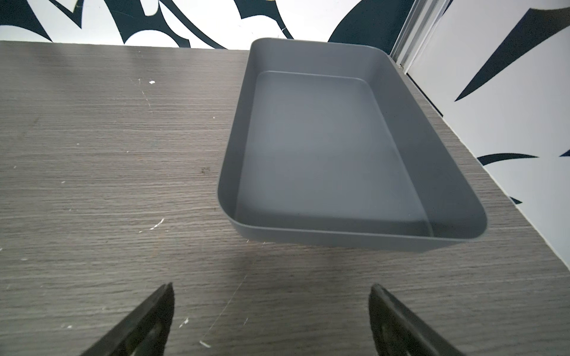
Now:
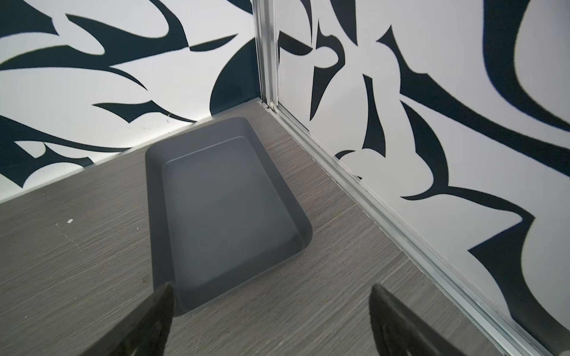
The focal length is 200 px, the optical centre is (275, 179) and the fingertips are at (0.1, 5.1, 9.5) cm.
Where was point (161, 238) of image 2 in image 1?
[239, 142]
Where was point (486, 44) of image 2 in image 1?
out of view
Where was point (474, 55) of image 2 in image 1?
out of view
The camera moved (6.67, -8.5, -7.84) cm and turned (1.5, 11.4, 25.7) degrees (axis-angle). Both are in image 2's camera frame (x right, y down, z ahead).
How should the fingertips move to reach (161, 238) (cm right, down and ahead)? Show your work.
In image 1: (239, 142)
Lens distortion: small
With the camera's turn undone = (239, 142) rotated by (-1.5, -11.4, -25.7) degrees = (185, 175)
Shift in y = 175 - 238 = -63 px
Pixels from centre = 175 - 179 = -4 px
Depth = (focal length · move down - pixels from centre · move ahead) / shift = (200 · (-8.5) - (-4) · (-7.84)) / (-63) = (-1700 - 31.36) / (-63) = -1731.36 / (-63) = 27.5 cm
Right of the camera ≈ -15.7 cm
Down from the camera ≈ 7.7 cm
From the fingertips = (right, down, depth) - fingertips = (-15.7, 7.7, 27.5) - (0.1, 5.1, 9.5) = (-15.8, 2.6, 18.0) cm
Between the fingers? no
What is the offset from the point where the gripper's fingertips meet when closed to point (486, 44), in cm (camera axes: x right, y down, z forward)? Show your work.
In image 1: out of view, so can't triangulate
Depth ≈ 18.3 cm
Right of the camera ≈ 19.4 cm
Down from the camera ≈ -11.5 cm
From the fingertips = (right, down, depth) - fingertips = (19.4, -11.5, 18.3) - (0.1, 5.1, 9.5) = (19.3, -16.6, 8.8) cm
Between the fingers? no
